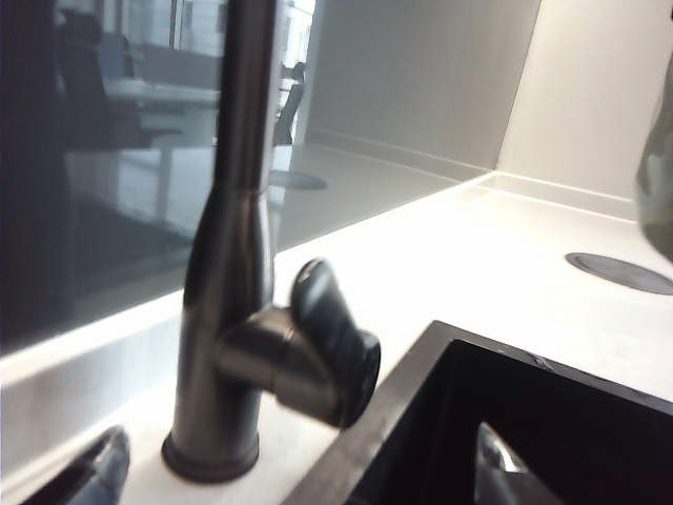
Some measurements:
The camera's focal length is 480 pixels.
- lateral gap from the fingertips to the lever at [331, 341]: Right by 0.2 inches
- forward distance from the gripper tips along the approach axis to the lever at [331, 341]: 2.1 inches
